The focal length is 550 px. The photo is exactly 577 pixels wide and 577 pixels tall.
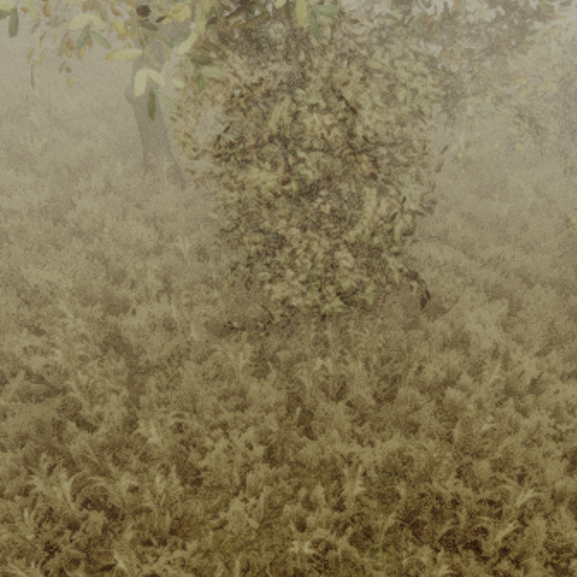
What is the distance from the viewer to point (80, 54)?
5216 mm

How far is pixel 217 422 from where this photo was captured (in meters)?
5.87

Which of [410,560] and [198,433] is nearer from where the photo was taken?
[410,560]

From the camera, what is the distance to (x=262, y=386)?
6.38 m

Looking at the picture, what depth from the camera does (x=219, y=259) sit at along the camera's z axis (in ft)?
29.6

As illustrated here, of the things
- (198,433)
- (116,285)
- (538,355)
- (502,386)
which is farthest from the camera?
(116,285)

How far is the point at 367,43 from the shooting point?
22.5 feet

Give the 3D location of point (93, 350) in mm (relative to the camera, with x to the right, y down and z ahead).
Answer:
(-2155, 774, 6822)

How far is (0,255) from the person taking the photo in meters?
8.50

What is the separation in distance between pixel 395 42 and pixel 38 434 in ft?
19.2

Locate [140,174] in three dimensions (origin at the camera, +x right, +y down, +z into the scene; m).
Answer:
(-2.40, -1.84, 10.50)

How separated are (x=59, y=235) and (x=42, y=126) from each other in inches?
121

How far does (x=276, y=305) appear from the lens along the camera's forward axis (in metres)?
7.05

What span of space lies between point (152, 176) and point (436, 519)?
7.52 meters

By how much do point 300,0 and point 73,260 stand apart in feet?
18.1

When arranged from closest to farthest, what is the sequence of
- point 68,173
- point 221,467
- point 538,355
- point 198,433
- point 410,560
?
1. point 410,560
2. point 221,467
3. point 198,433
4. point 538,355
5. point 68,173

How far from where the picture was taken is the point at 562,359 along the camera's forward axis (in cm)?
699

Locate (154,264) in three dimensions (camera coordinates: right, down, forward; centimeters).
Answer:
(-174, -25, 812)

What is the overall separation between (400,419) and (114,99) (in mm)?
8954

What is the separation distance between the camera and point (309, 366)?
20.3ft

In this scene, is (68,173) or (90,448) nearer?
(90,448)

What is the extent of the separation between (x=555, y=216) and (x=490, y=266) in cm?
168

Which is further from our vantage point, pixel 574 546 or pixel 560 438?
pixel 560 438
